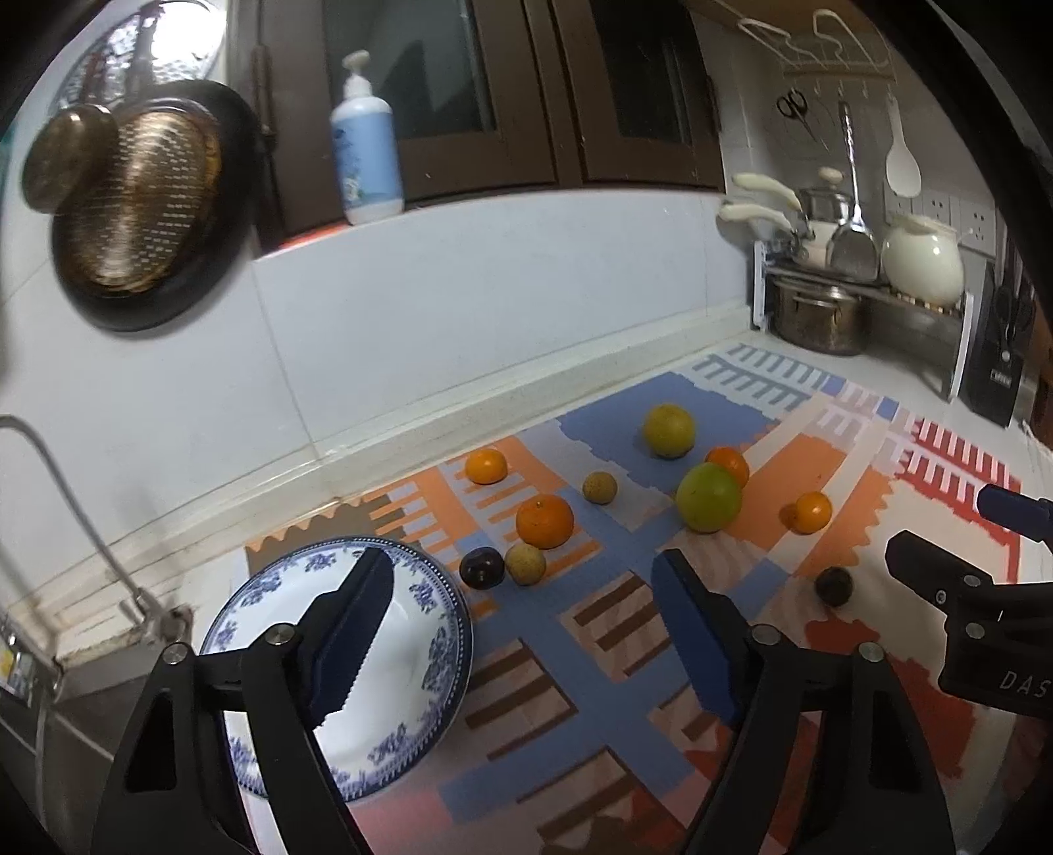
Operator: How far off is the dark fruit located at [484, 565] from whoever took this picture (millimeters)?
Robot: 254
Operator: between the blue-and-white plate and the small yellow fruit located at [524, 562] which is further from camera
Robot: small yellow fruit
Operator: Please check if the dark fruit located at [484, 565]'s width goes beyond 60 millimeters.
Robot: No.
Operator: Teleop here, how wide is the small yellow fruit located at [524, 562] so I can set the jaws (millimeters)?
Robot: 26
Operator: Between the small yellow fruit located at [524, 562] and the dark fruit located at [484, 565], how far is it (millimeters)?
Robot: 26
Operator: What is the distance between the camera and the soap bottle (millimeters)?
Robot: 260
